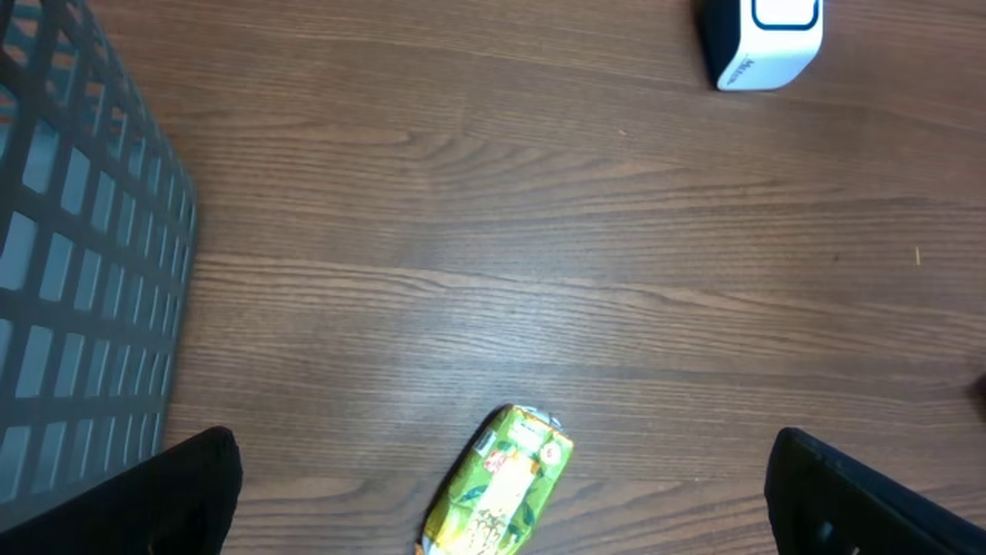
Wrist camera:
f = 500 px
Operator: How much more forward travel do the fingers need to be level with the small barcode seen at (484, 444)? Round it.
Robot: 20 centimetres
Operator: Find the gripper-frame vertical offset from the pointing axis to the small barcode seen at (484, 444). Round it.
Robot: down: 19 centimetres
